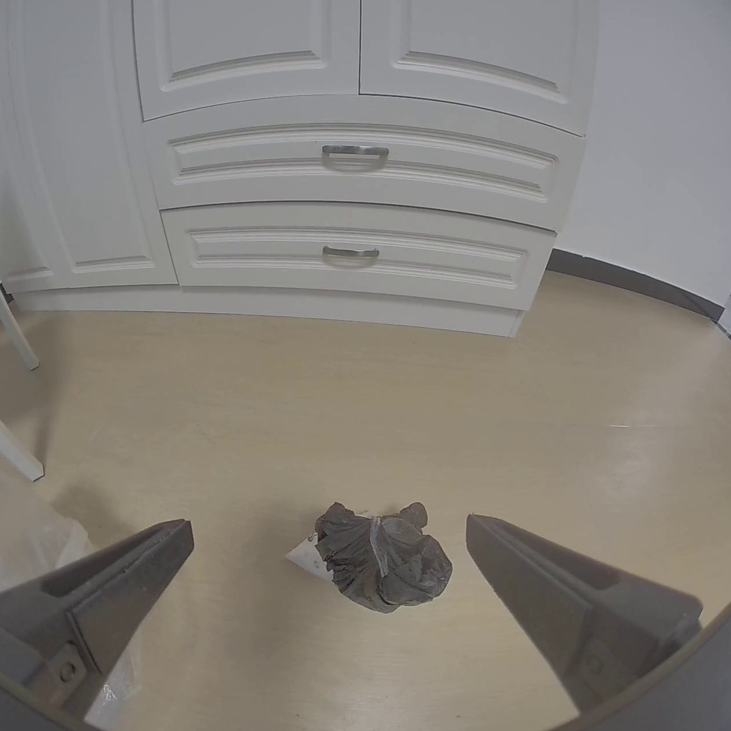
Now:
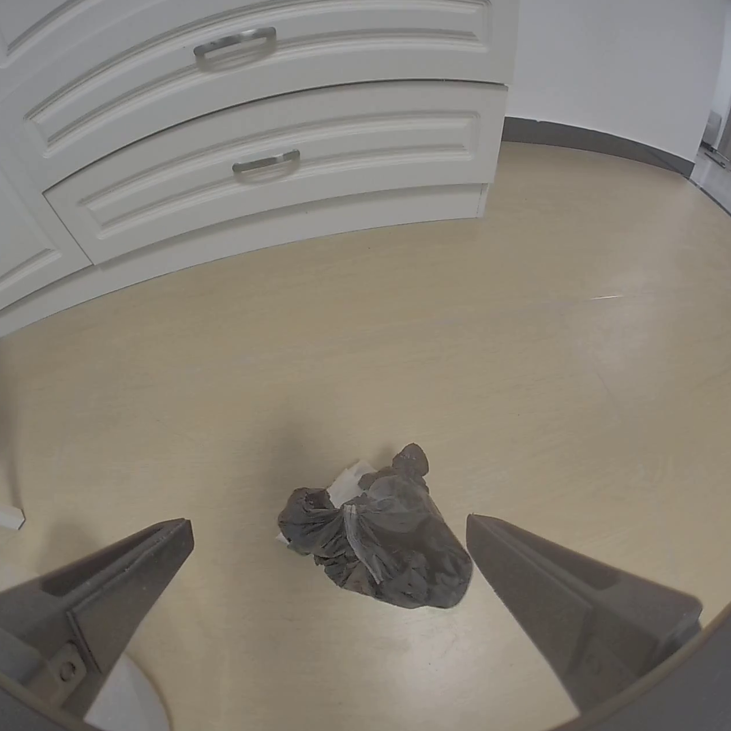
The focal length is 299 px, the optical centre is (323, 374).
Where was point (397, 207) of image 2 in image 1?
[444, 315]
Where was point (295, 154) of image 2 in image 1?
[375, 253]
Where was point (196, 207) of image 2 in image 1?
[282, 270]
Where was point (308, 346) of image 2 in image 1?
[346, 411]
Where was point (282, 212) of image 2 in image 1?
[350, 295]
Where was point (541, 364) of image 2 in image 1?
[535, 471]
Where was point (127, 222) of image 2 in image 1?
[221, 262]
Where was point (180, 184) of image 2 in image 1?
[276, 247]
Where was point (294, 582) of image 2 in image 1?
[288, 597]
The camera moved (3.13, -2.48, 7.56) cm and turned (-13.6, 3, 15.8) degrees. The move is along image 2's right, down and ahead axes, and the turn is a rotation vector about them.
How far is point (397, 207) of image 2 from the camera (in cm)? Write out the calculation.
Match in image 1: (444, 315)
Lens distortion: too large to triangulate
Estimated depth ≈ 50.0 cm
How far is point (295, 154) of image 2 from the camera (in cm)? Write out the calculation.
Match in image 1: (375, 253)
Lens distortion: too large to triangulate
Estimated depth ≈ 39.8 cm
